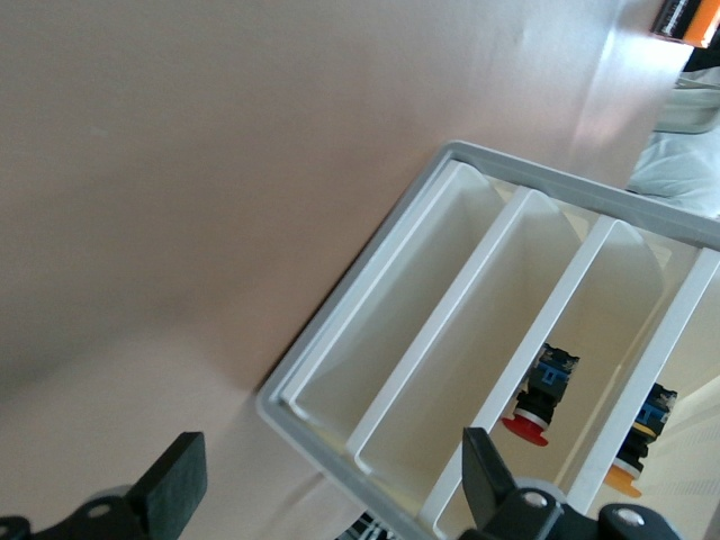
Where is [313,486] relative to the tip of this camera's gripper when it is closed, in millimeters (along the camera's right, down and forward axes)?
(-50, 190, 353)

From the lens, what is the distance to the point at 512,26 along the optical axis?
15.33 inches

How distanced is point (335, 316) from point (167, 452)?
21.6 centimetres

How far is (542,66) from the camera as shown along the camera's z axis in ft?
1.572

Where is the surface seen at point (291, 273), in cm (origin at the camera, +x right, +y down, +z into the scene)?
(-5.1, -0.1, 31.2)

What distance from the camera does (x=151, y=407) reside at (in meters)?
0.268

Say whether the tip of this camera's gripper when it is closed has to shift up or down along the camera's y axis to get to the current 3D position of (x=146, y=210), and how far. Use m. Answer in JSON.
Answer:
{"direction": "up", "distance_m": 0.093}

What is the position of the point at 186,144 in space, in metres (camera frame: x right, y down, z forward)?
(-0.085, -0.063, 0.209)

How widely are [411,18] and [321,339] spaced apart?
23.6 cm

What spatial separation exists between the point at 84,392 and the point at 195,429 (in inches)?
3.85

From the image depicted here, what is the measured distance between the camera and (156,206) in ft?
0.696

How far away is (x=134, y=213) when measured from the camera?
0.672ft

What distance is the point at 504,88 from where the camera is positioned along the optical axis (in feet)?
1.418

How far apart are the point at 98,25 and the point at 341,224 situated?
19.5 centimetres

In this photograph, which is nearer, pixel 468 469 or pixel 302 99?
pixel 468 469

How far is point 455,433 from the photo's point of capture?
327mm

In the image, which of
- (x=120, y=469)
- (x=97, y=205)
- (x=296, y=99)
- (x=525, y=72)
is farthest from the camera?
(x=525, y=72)

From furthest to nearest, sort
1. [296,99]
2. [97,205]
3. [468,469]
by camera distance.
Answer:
1. [296,99]
2. [97,205]
3. [468,469]

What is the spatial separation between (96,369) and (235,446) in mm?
162

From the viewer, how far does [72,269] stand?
0.195 metres

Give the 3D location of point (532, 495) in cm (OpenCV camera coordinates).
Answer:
(4.1, 5.3, 10.4)

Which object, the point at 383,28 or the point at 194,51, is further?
the point at 383,28

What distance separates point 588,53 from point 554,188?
1.149ft

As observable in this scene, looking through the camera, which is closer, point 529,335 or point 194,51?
point 194,51

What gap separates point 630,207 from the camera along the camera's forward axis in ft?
1.052

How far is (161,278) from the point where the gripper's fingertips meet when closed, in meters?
0.133

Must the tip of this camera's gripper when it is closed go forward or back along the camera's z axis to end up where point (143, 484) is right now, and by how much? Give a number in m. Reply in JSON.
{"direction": "back", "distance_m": 0.048}
